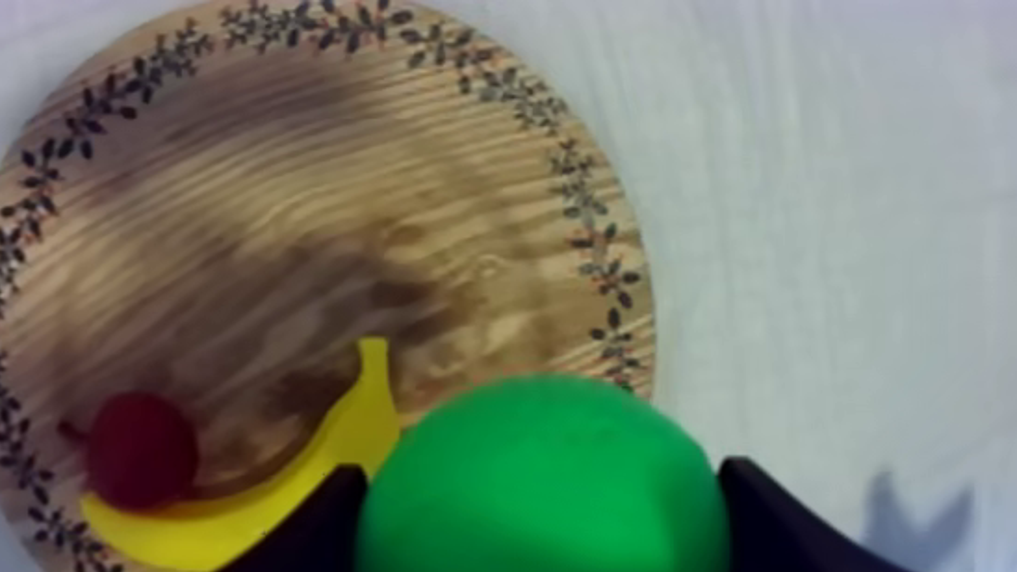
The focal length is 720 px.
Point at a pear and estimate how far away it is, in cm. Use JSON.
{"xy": [540, 532], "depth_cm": 10.8}
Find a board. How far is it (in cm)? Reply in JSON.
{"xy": [281, 242], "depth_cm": 29.8}
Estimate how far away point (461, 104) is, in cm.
30.8
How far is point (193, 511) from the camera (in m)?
0.275
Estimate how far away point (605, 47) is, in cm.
33.1
